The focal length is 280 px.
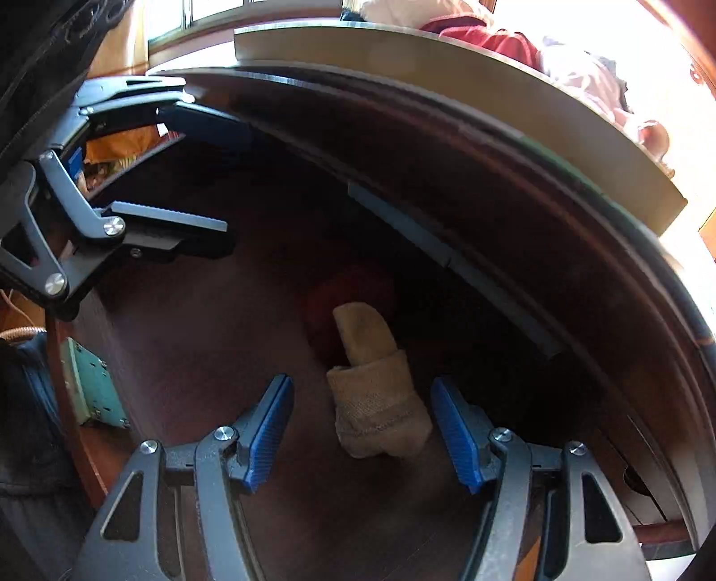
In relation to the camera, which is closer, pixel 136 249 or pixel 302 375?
pixel 136 249

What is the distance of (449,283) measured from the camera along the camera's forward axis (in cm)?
23.1

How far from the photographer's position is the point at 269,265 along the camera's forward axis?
225 millimetres

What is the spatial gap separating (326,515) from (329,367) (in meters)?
0.101

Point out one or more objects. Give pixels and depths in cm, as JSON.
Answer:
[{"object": "dim red garment", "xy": [353, 291], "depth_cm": 17.4}, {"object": "dark wooden drawer floor", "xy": [201, 339], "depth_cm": 18.5}, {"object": "rolled beige underwear", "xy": [378, 393], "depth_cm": 13.2}]

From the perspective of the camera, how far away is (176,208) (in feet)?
0.839

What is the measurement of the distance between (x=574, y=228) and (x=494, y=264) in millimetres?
50

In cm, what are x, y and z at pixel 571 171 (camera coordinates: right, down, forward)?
(7.7, -5.0, 6.9)

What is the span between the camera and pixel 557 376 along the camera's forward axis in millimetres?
173

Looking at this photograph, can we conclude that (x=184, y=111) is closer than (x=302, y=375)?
Yes

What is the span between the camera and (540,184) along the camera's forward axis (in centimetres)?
7.5

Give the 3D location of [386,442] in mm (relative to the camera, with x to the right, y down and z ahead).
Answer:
(13, 67, 125)

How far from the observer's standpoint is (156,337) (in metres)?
0.181

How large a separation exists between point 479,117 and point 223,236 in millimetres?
109

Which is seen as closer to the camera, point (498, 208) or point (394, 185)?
point (498, 208)

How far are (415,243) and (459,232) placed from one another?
12.8 centimetres

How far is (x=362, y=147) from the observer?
128mm

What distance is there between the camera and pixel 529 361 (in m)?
0.198
